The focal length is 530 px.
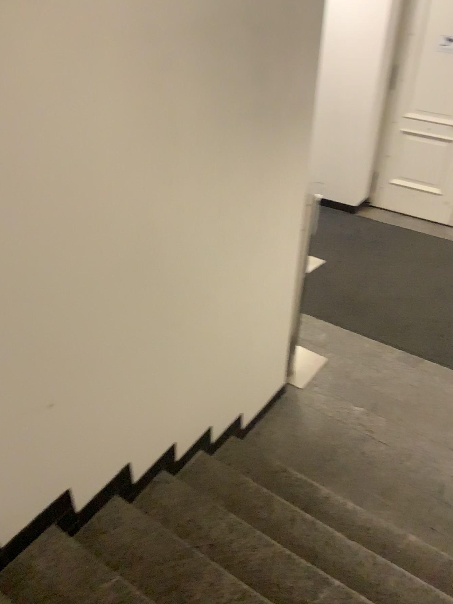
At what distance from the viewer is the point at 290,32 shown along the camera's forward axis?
2.17 m

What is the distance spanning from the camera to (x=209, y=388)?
2715 mm

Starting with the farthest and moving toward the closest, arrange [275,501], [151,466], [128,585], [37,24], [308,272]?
[308,272] > [275,501] > [151,466] > [128,585] > [37,24]

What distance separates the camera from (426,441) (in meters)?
3.31

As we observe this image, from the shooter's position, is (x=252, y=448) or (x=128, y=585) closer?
(x=128, y=585)

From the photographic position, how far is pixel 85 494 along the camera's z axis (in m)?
2.08

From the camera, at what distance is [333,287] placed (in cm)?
476

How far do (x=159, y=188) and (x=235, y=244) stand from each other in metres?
0.64

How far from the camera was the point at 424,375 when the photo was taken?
3.81 metres

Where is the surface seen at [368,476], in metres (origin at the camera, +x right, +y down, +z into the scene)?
(0.82, 1.00, 3.08)

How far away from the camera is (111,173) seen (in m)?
1.60

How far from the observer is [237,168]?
217 centimetres

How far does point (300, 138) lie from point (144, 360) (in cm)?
121

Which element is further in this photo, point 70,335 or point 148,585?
point 148,585

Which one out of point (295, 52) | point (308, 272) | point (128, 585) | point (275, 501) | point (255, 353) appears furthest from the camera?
point (308, 272)

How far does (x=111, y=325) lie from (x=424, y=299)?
3.41 meters

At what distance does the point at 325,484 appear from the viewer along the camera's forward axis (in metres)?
3.00

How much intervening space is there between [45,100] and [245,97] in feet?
3.07

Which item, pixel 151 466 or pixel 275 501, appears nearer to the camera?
pixel 151 466

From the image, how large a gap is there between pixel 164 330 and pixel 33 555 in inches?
36.5

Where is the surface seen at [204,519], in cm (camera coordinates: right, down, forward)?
(-10, 95, 234)

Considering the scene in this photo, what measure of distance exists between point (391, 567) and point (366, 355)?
184 centimetres

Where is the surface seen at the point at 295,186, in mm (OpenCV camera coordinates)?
(330, -554, 2563)
